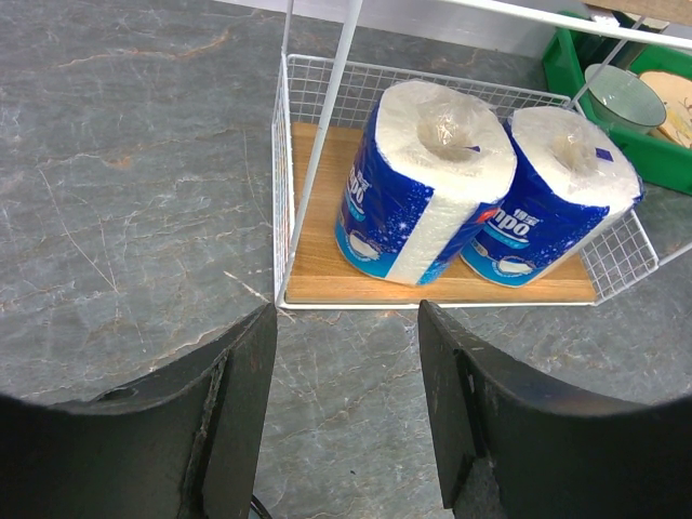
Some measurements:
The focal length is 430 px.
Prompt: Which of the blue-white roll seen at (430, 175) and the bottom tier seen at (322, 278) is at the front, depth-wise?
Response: The blue-white roll is nearer.

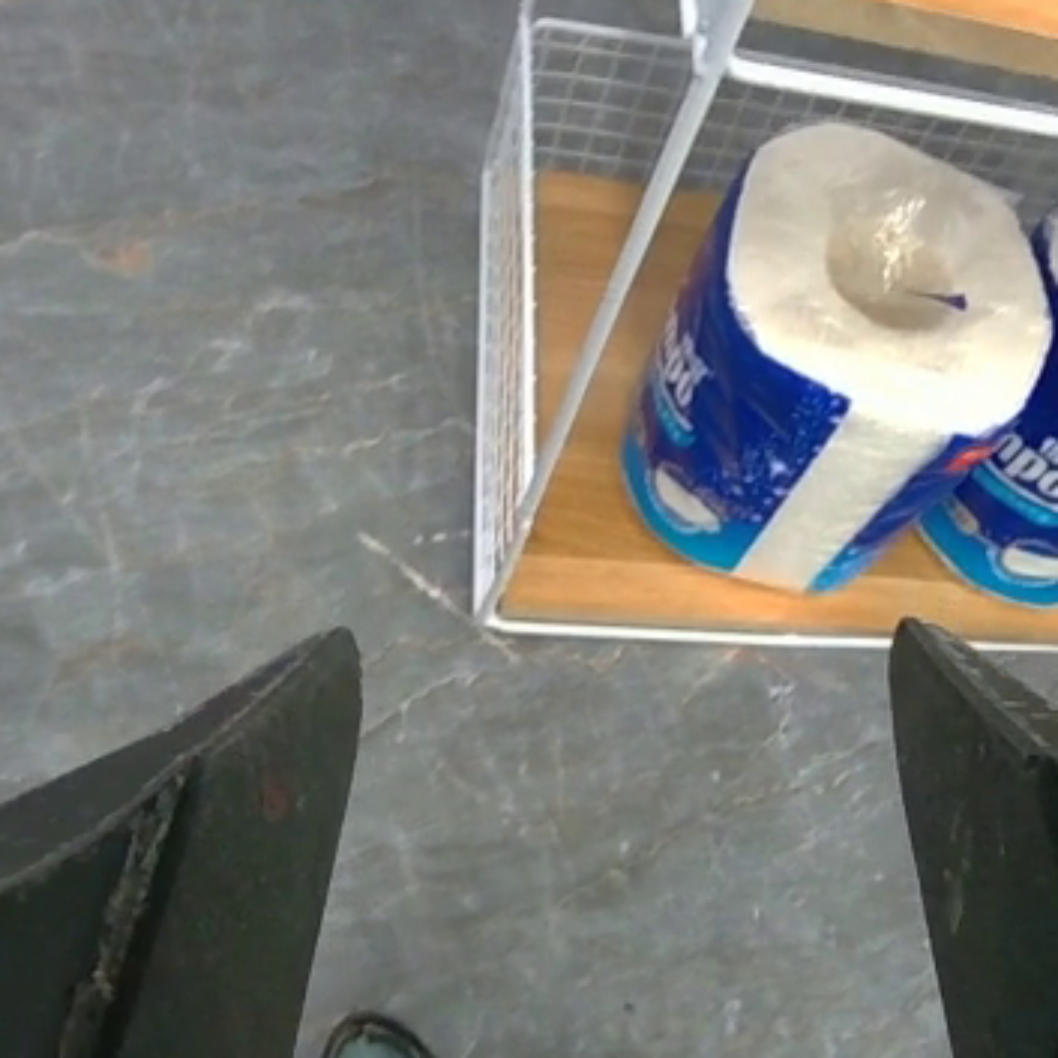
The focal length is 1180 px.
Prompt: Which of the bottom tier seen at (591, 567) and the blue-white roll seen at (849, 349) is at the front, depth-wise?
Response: The blue-white roll is nearer.

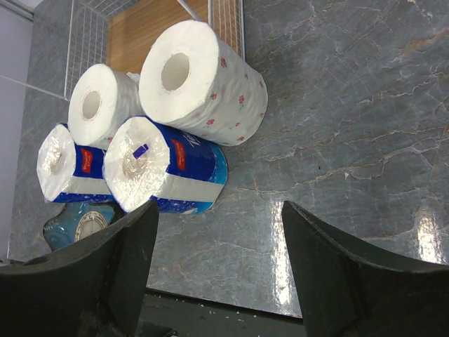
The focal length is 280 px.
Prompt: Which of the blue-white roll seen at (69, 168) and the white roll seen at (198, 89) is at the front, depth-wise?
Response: The white roll is nearer.

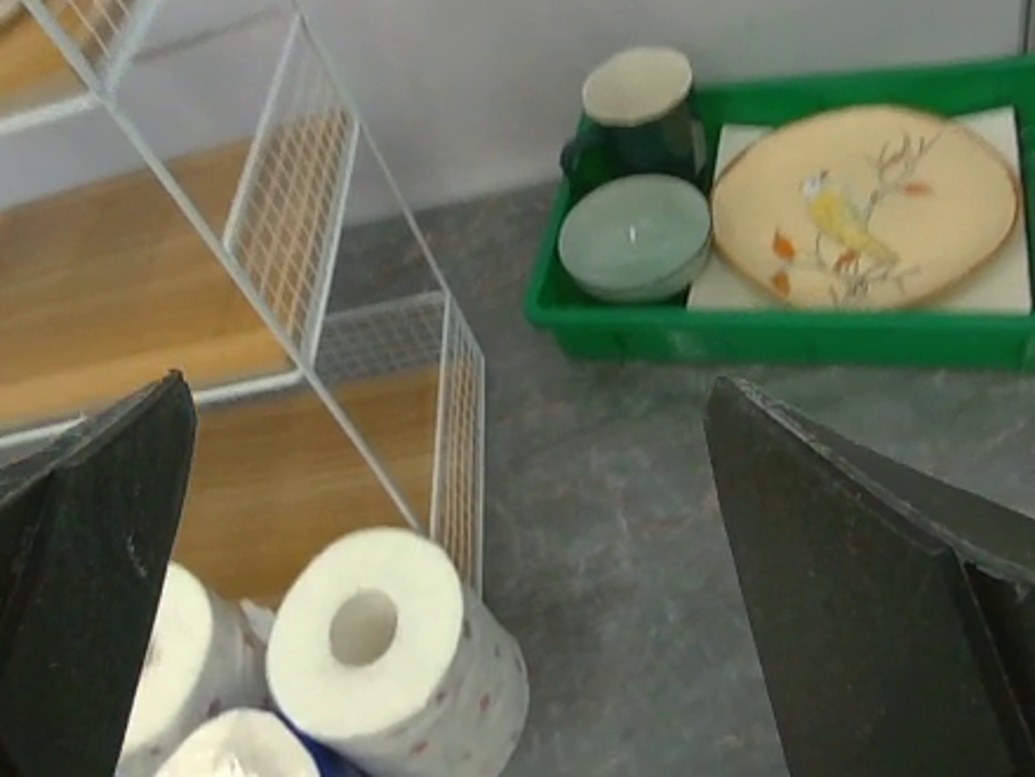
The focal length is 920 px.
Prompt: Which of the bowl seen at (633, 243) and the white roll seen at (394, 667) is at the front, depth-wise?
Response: The white roll is nearer.

